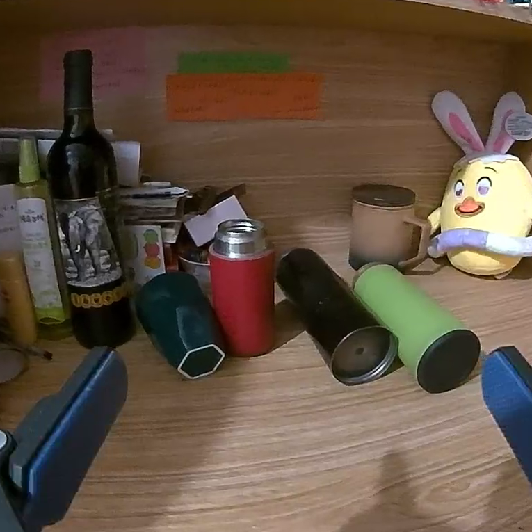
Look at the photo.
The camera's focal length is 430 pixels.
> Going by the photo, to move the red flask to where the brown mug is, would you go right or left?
Right.
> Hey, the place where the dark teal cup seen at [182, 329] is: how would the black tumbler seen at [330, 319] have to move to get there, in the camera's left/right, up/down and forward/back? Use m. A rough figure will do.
0.13 m to the left, then 0.01 m down, then 0.02 m back.
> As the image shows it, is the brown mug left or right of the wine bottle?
Right.
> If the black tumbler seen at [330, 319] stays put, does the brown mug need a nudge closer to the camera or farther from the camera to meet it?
Closer.
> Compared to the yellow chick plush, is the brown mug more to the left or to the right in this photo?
Left.
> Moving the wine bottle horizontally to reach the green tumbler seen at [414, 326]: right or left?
Right.
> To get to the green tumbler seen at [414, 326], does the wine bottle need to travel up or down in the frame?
Down.
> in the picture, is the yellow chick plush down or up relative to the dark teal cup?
Up.
